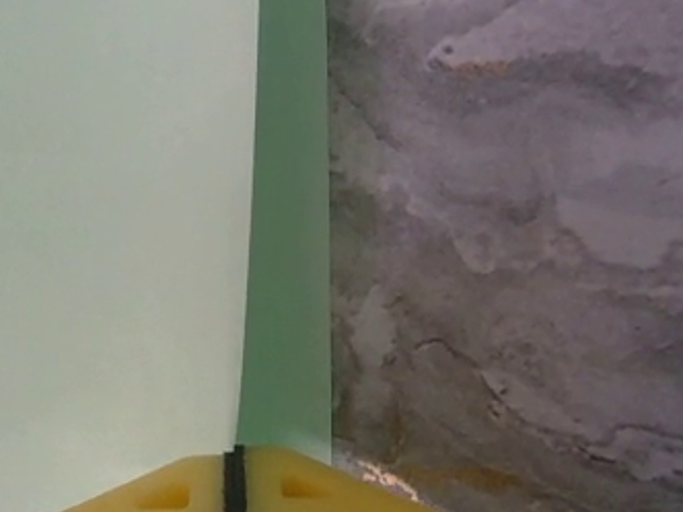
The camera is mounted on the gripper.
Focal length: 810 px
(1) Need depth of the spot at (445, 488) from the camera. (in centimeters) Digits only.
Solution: 10.0
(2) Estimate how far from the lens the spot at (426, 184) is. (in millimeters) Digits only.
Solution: 90
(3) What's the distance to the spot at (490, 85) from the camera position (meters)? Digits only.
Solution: 0.083
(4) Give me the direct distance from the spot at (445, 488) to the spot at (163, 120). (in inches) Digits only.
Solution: 2.2
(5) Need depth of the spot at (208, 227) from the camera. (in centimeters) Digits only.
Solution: 9.8
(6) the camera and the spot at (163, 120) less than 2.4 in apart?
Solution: No
